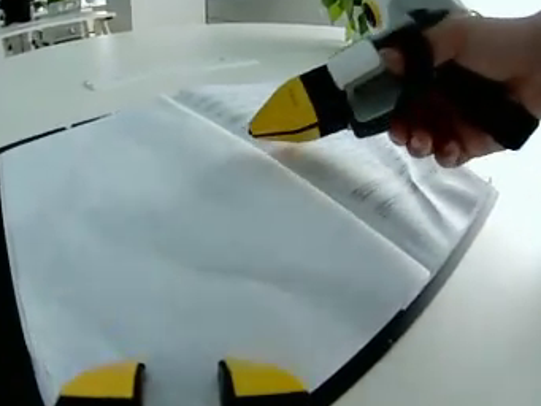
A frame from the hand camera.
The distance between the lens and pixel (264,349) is 5 inches.
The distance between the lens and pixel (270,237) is 7 inches.
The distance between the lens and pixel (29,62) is 22 inches.
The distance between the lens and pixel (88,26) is 110 inches.
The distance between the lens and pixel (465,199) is 9 inches.
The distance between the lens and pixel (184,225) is 7 inches.
